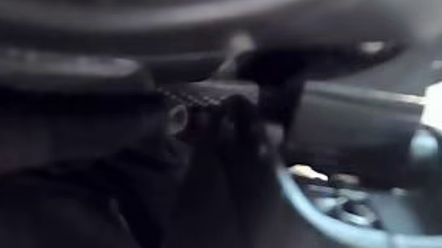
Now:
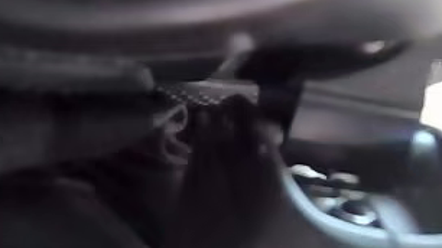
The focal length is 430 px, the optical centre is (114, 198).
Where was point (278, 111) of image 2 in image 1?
on the gripper
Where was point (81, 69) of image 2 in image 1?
on the gripper
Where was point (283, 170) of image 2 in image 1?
on the gripper
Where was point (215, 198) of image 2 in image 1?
on the gripper
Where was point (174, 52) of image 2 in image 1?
on the gripper
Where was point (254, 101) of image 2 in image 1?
on the gripper
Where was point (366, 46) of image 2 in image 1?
on the gripper
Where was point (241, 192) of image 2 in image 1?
on the gripper
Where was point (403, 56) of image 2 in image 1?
on the gripper
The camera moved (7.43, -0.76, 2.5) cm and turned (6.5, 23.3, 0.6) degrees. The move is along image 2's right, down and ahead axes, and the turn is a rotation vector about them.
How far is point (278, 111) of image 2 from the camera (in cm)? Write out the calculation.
In image 1: it moves with the camera, so can't triangulate
Estimated depth ≈ 6.1 cm
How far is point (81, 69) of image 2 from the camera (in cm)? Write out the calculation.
In image 1: it moves with the camera, so can't triangulate
Estimated depth ≈ 6.1 cm
